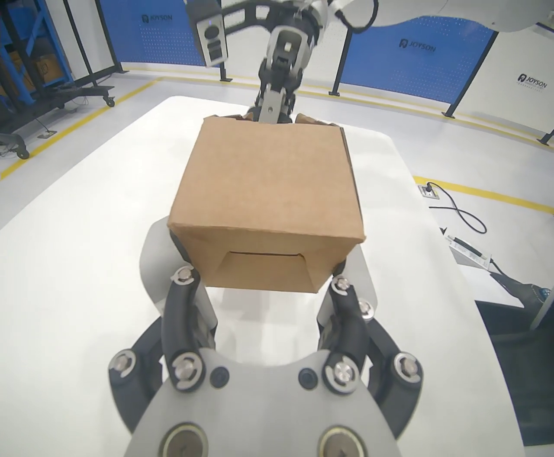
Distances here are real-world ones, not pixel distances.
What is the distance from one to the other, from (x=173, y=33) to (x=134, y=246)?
132.53 inches

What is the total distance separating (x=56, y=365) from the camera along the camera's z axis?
15.5 centimetres

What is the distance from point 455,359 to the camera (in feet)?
0.63

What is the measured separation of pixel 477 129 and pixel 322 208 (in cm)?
359.3

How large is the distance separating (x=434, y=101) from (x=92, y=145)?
3706mm

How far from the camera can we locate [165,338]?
6.6cm

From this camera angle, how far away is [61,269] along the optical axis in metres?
0.21

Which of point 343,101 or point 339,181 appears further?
point 343,101

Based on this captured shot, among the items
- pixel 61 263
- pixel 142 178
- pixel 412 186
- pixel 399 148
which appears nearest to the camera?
pixel 61 263

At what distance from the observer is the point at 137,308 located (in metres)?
0.20

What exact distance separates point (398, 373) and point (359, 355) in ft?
0.06

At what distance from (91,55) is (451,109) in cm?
457.5

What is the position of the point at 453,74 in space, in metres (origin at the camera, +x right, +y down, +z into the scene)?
(2.188, -1.830, 2.173)

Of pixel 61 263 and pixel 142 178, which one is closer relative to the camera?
pixel 61 263

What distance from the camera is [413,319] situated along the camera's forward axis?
0.22 m

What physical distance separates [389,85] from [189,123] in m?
3.06

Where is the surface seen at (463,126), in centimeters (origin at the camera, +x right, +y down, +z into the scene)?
(239.2, -127.2, 230.6)

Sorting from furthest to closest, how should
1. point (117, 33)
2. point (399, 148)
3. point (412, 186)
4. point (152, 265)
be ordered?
point (117, 33) → point (399, 148) → point (412, 186) → point (152, 265)

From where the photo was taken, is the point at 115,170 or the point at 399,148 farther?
the point at 399,148

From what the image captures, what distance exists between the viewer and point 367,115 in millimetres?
2233

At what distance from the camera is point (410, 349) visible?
196 mm

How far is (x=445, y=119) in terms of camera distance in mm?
2400

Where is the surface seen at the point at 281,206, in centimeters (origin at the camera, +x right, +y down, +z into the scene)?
(0.7, -1.1, 8.8)
